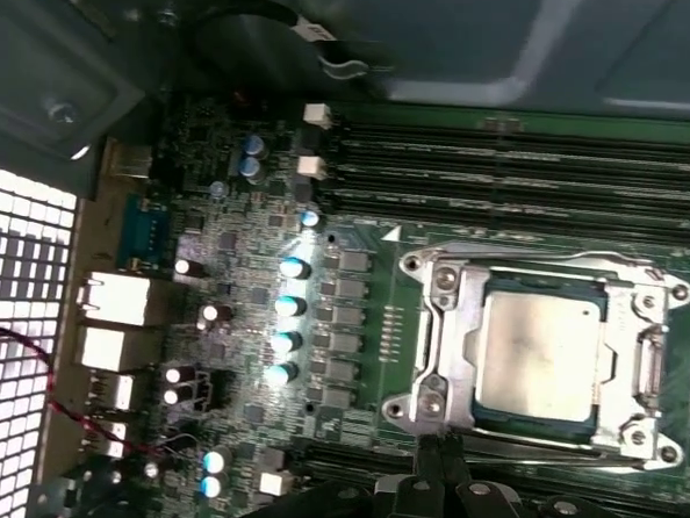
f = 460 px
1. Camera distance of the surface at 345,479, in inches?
6.6 in from the camera.
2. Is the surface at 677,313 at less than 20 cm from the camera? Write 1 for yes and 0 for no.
1
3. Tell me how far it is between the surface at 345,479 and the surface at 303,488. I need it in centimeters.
That's roughly 1.6 cm.
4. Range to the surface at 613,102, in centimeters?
Looks like 16.4 cm.
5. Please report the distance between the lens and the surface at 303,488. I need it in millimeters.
I'd estimate 165 mm.
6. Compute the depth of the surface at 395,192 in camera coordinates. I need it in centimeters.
Looks like 17.8 cm.
